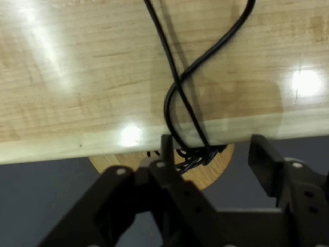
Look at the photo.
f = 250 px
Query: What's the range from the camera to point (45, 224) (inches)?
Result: It's about 66.8 inches away.
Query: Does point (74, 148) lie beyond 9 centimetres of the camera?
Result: Yes
